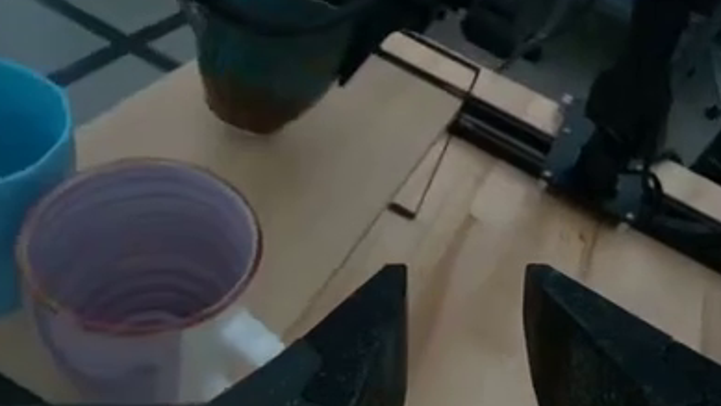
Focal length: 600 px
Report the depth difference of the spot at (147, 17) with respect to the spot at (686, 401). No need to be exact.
About 2171 mm

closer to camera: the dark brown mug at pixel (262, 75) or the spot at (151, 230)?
The spot at (151, 230)

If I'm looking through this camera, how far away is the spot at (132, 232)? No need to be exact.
About 275 mm

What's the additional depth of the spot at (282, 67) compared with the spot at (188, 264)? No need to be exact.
About 81 mm

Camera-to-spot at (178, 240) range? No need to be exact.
About 281 mm

